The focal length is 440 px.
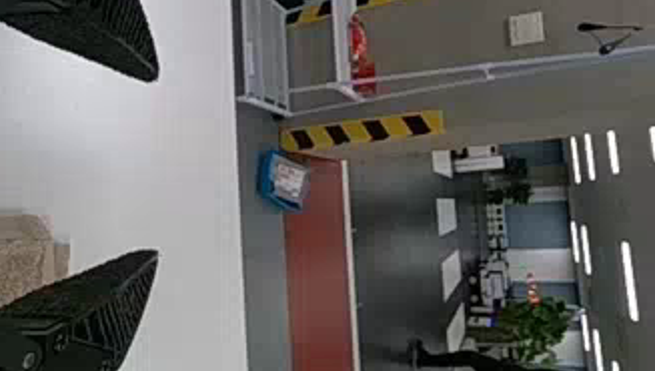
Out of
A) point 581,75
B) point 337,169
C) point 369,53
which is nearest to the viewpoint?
point 581,75

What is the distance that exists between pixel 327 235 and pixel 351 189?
58.8cm

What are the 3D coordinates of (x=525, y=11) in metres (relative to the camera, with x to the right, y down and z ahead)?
(0.803, -0.707, 1.732)

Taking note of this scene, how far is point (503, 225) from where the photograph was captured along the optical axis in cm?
1357.0

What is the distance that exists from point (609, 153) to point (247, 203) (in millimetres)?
7595

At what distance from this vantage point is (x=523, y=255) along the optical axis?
1343.7 cm

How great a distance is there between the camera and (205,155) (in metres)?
0.387

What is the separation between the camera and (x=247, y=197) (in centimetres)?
187.4

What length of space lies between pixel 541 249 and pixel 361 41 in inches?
525.06

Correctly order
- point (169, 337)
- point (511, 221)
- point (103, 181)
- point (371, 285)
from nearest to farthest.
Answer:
point (103, 181) < point (169, 337) < point (371, 285) < point (511, 221)

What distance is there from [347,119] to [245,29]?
0.605 m

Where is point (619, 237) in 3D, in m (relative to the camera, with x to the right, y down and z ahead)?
(4.843, 0.860, 7.283)

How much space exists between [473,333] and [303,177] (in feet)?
23.086

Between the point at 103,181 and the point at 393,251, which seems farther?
the point at 393,251

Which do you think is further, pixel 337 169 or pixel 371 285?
pixel 371 285

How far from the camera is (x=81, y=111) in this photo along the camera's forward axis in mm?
276

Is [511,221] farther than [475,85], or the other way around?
[511,221]

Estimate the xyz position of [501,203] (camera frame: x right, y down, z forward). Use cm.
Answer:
(539.4, 55.0, 1358.5)

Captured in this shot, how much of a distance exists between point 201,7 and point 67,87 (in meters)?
0.170

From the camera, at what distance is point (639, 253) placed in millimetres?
6351

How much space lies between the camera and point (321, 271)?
8.305 feet

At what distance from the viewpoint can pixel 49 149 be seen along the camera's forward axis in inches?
10.05

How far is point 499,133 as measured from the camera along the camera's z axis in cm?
208.8
